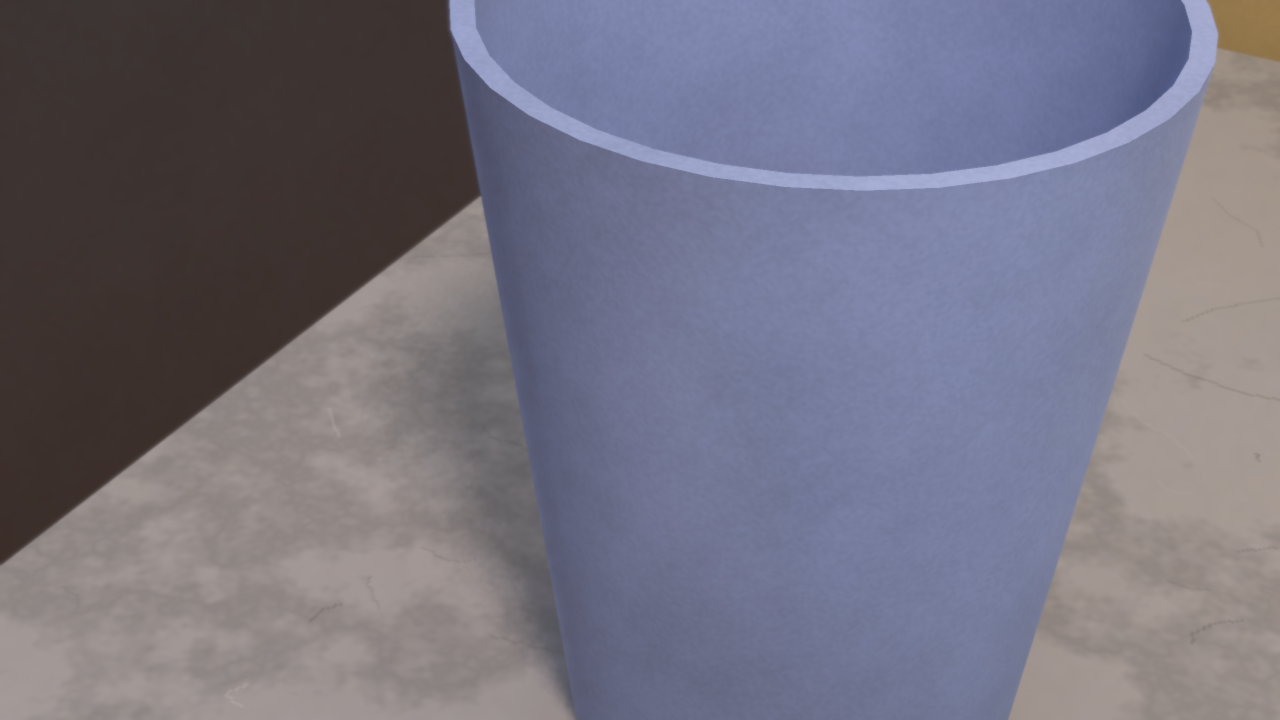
Between the spot at <1240, 509> and the spot at <1078, 359>, the one closer to the camera is the spot at <1078, 359>.
Measured from the camera, the spot at <850, 78> is 12 in away.
The range from the camera to the spot at <617, 191> is 9 in.
The spot at <530, 505> sits 14 in from the camera.
The spot at <1266, 345> lies at roughly 16 in from the camera.
The estimated distance from the spot at <617, 191> to the spot at <449, 694> is 4 in.
Seen from the camera, the spot at <449, 694> lies at a depth of 13 in.
As the crow flies, the spot at <530, 505> to the spot at <1240, 509> is 5 in.
